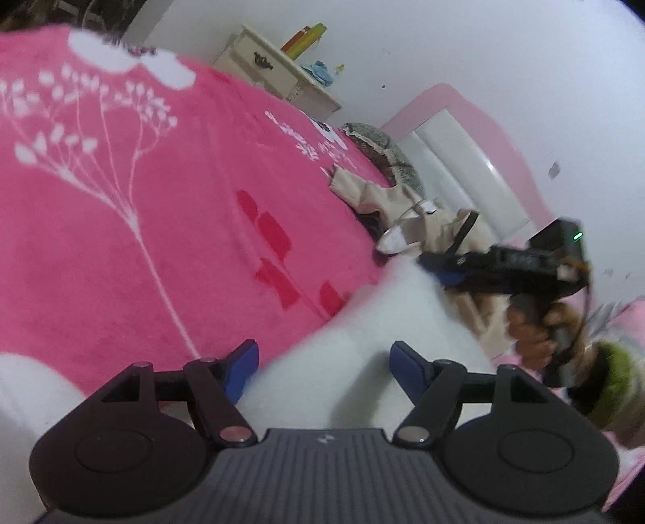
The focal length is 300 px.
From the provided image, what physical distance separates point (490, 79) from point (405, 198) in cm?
109.9

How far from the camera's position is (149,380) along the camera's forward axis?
7.7 cm

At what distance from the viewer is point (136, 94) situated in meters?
0.190

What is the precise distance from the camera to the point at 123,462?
4.3 centimetres

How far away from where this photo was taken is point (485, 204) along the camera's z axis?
3.730 feet

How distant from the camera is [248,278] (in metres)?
0.194

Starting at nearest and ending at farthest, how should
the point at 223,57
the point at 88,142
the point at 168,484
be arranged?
the point at 168,484
the point at 88,142
the point at 223,57

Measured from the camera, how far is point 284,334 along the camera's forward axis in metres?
0.188

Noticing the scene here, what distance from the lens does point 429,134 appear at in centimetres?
115.8

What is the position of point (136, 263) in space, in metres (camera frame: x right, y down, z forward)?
(-0.097, -0.008, 0.129)

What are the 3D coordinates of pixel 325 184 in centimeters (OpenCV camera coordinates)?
(-0.6, -15.1, 46.6)

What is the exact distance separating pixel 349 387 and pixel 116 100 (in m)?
0.269

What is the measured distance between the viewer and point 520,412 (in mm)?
60

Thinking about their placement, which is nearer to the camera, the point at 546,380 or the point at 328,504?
the point at 328,504

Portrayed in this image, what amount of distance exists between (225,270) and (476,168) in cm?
126.4

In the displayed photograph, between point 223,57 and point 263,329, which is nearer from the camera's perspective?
point 263,329

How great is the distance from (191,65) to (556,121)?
145.6 cm
